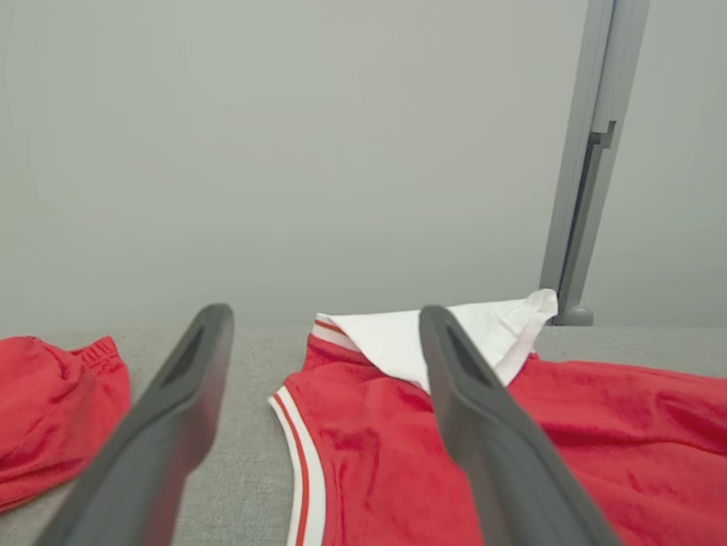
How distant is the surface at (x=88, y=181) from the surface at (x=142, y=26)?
8.8 inches
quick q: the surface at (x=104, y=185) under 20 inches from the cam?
no
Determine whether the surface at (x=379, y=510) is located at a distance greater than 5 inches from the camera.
yes
